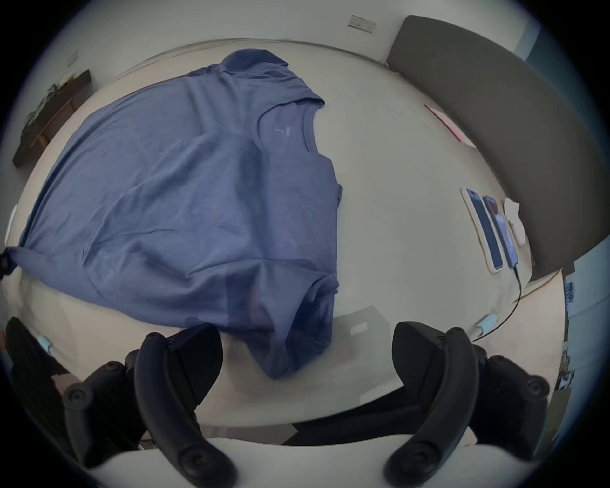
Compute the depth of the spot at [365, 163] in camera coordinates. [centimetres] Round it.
19 cm.
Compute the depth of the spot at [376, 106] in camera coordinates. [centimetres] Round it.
28 cm.
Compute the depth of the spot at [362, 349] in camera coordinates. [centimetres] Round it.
12 cm.
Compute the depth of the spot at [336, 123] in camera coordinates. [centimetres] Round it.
22 cm.
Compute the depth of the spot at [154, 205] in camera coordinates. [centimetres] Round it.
12 cm.
